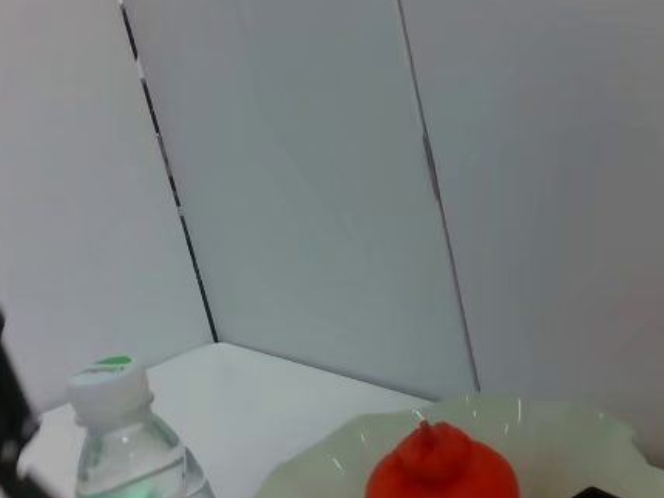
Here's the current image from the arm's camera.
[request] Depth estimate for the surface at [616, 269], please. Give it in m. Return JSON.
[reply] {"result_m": 0.548}
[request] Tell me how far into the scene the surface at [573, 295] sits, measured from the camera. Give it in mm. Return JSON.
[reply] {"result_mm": 583}
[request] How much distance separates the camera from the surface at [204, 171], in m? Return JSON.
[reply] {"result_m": 0.927}
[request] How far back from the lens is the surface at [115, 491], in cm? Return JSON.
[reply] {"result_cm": 40.4}
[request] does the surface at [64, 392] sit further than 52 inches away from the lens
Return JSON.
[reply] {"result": false}
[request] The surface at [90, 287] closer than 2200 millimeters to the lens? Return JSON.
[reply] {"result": true}
